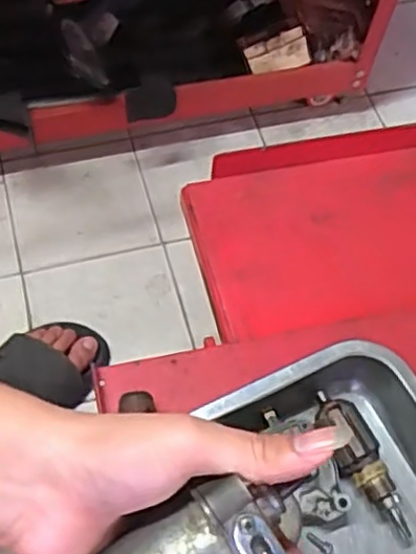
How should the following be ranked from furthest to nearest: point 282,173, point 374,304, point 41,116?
point 41,116 → point 282,173 → point 374,304

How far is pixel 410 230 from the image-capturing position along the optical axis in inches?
25.21

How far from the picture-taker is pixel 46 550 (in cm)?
29.0

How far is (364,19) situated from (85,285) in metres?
0.556

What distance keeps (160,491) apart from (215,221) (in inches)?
14.55

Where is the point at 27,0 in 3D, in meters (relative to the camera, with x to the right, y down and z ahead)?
(-0.275, -0.423, 1.040)

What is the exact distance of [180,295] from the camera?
944mm

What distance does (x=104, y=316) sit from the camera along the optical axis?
3.025 ft

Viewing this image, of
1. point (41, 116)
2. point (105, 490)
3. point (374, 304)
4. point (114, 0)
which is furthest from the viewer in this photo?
point (114, 0)

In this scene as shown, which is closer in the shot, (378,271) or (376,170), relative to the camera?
(378,271)

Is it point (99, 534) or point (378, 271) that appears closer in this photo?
point (99, 534)

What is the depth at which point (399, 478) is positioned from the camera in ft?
1.685

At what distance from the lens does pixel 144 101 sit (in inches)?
37.22

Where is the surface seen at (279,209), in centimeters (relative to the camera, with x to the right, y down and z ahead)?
(6.6, -6.3, 64.9)

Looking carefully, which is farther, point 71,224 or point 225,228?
point 71,224

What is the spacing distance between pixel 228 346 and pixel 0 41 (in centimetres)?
68.7

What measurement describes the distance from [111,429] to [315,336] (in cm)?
30.6

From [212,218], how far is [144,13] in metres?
0.586

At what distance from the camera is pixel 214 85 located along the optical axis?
100.5 centimetres

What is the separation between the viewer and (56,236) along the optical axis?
0.982 metres

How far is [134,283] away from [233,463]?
0.670m

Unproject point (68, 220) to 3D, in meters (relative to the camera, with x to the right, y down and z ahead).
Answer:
(-0.201, -0.083, 0.997)

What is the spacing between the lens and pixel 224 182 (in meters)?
0.652
